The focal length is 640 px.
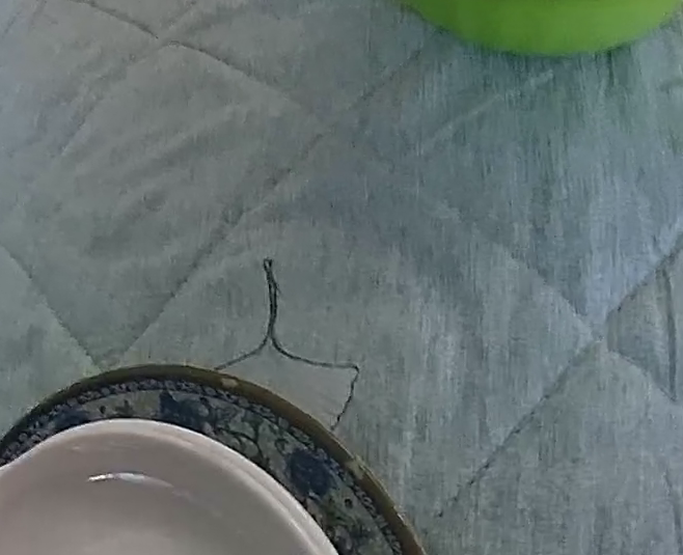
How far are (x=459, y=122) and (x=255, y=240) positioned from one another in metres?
0.070

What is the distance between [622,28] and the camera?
164 millimetres

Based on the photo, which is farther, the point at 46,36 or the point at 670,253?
the point at 46,36

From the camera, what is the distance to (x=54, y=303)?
21.2 centimetres

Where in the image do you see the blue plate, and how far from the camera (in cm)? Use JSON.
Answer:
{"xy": [339, 476], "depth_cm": 14.1}

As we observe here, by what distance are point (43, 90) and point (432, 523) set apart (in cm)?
24.9

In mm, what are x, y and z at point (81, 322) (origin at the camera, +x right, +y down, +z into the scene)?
(-88, 11, 204)

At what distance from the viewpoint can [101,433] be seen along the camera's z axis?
15.2cm

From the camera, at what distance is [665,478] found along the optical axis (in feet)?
0.435

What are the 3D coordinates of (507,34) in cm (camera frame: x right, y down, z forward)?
(4.7, -7.4, 17.5)

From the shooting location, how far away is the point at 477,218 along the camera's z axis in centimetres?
17.3

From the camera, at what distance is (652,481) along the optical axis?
13.3cm

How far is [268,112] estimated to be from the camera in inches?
8.31

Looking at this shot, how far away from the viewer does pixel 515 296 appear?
161mm

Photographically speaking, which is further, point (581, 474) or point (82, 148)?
point (82, 148)

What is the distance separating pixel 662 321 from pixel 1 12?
1.195 feet

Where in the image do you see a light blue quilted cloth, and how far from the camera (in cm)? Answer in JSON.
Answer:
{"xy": [547, 281], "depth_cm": 16.0}

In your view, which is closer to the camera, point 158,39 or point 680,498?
point 680,498

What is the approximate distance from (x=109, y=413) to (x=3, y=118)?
180mm
